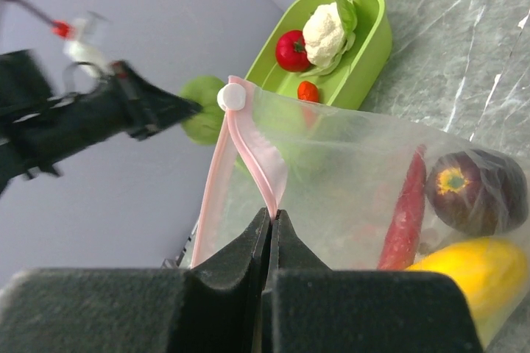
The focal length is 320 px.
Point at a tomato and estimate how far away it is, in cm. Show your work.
Location: (291, 56)
Edges: (285, 33), (296, 71)
Size in pixels = √((296 − 285)² + (71 − 33)²) = 40 px
Physical size ≈ 7.6 cm
Depth = focal length × physical size / size in pixels = 320 × 7.6 / 40 = 60.8 cm
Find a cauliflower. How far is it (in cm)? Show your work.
Location: (324, 32)
Edges: (304, 40), (344, 32)
Size in pixels = √((344 − 304)² + (40 − 32)²) = 41 px
Physical size ≈ 7.4 cm
Depth = focal length × physical size / size in pixels = 320 × 7.4 / 41 = 57.8 cm
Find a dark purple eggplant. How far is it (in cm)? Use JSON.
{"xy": [475, 187], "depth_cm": 26.9}
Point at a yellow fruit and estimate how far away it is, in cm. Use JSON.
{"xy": [482, 262], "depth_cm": 24.4}
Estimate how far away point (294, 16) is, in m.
0.65
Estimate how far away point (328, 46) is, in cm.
54.6
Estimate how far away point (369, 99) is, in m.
0.52
